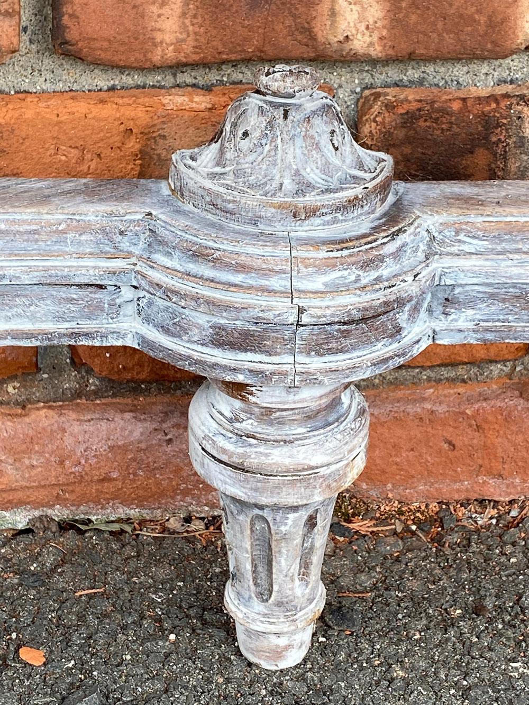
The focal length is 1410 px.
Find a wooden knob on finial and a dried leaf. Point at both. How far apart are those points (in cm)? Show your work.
Wooden knob on finial: pixel (286, 81), depth ≈ 54.9 cm
Dried leaf: pixel (105, 526), depth ≈ 75.2 cm
Difference across the image ≈ 22.0 cm
Depth difference = 75.2 - 54.9 = 20.3 cm
Total distance = √(difference across the image² + depth difference²) = √(22.0² + 20.3²) = 29.9 cm
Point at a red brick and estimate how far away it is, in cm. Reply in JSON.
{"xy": [128, 364], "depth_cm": 71.3}
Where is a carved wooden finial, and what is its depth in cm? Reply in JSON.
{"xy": [283, 160], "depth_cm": 54.6}
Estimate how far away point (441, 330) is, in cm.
56.4
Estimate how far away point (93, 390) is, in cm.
72.4
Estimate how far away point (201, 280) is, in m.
0.53
